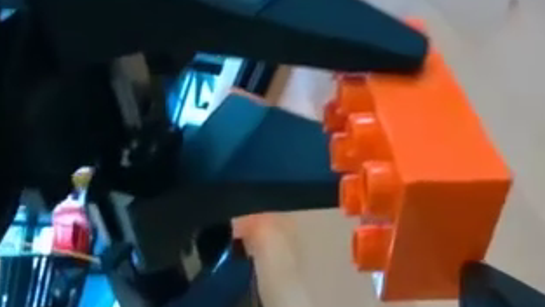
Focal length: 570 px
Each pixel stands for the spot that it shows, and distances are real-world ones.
Between the spot at (82, 161) and the spot at (112, 30), what's the distance?
Answer:
Roughly 5cm.
Between the spot at (450, 199) and the spot at (16, 68), what's the distance?
Answer:
Roughly 12cm.
Between the spot at (446, 98) and the spot at (145, 103), what's the distance?
Answer:
Roughly 10cm.
